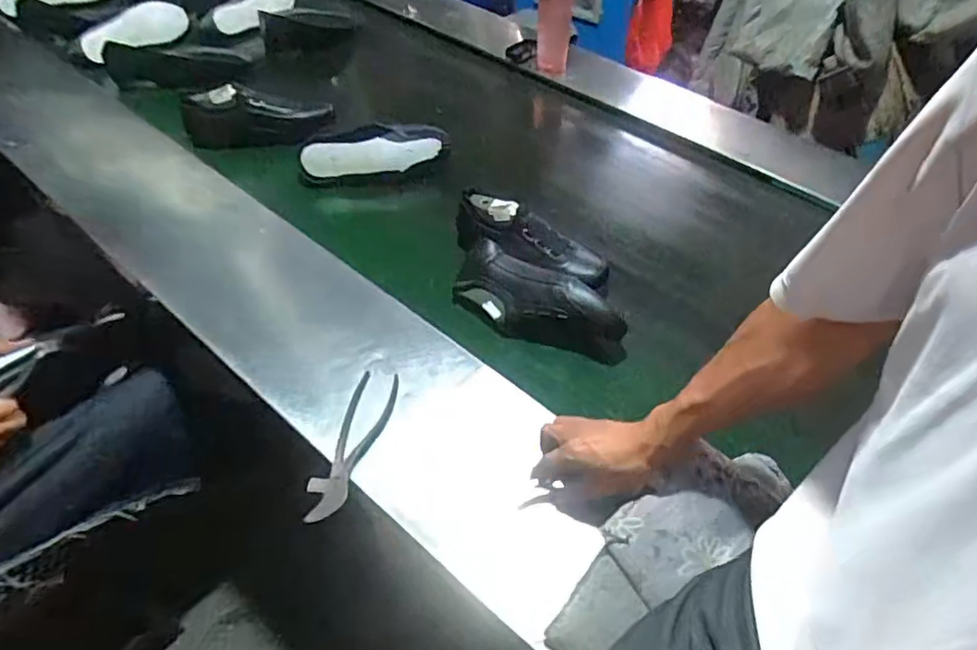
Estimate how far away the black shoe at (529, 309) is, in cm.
86.3
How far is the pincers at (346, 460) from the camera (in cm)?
67.3
